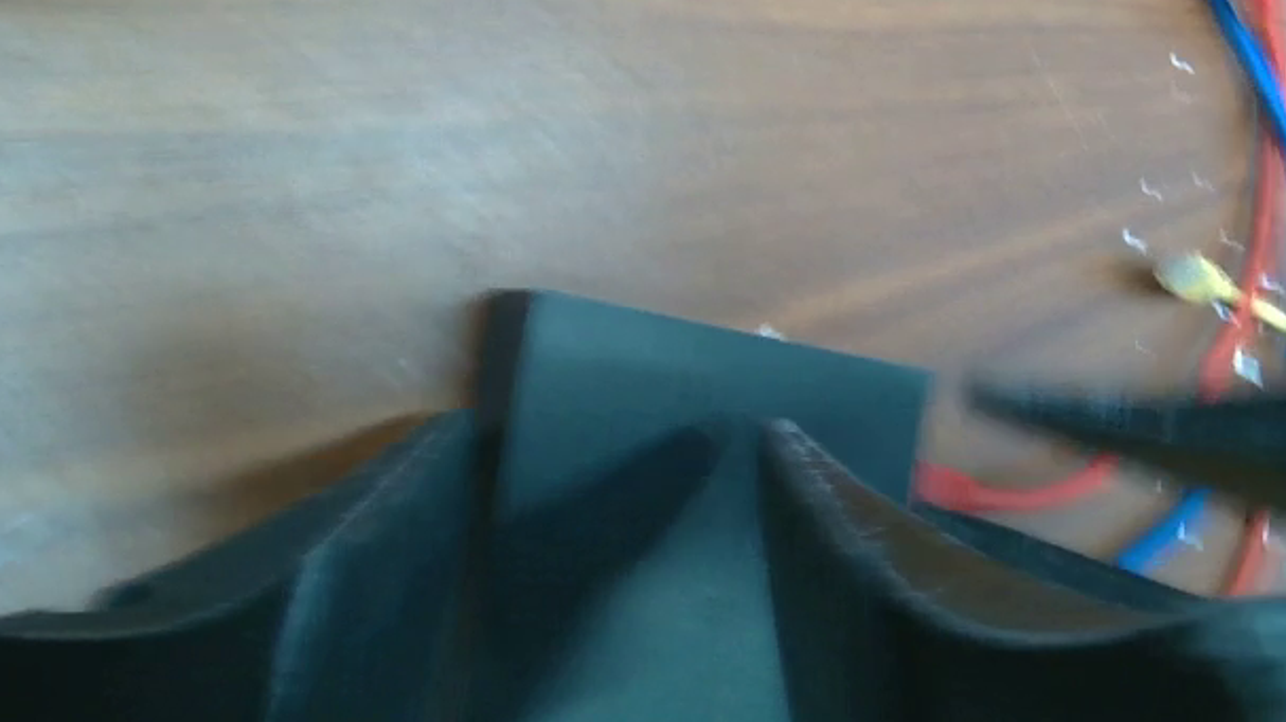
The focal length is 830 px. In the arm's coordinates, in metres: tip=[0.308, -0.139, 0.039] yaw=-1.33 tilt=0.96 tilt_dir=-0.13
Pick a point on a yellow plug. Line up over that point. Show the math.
Yellow plug: at (1191, 278)
Going straight down, the gripper lands at: (608, 431)
Error right in the picture: about 0.237 m
Error up in the picture: about 0.037 m
Picture right, in the arm's axes = (cos(yaw), sin(yaw)) = (cos(-1.33), sin(-1.33)) = (0.238, -0.971)
Picture up, in the arm's axes = (-sin(yaw), cos(yaw)) = (0.971, 0.238)
Move = error right * picture right + error up * picture up = 0.237 * (0.238, -0.971) + 0.037 * (0.971, 0.238) = (0.092, -0.221) m
Target = tip + move = (0.308, -0.139) + (0.092, -0.221) = (0.400, -0.360) m
Length of the move = sqrt(0.092^2 + (-0.221)^2) = 0.239 m
Lined up to begin with (within 0.02 m)? 0.239 >= 0.02, so no
